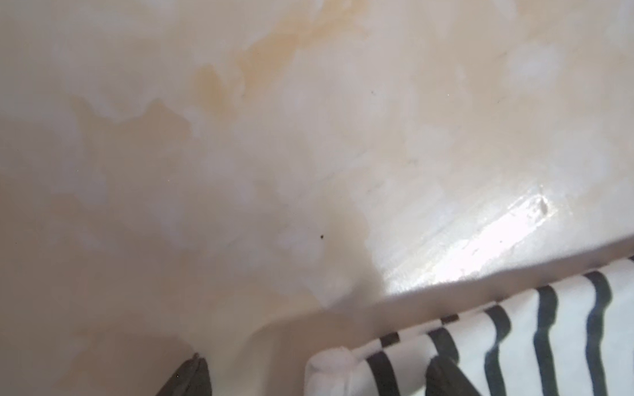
Determine whether the spot at (308, 41) or the spot at (440, 321) is closer to the camera. Answer: The spot at (308, 41)
So how far away from us is the spot at (13, 36) in this picture? Answer: About 7.6 cm
Not the pixel distance, the real one: how far is the spot at (440, 321) from the spot at (479, 306)? Answer: About 1.4 cm
quick q: the spot at (262, 83) farther from cam than the spot at (479, 306)? Answer: No
camera to the spot at (568, 148) distance pls Answer: About 11.5 cm
The spot at (365, 169) — depth? Answer: About 10.1 cm
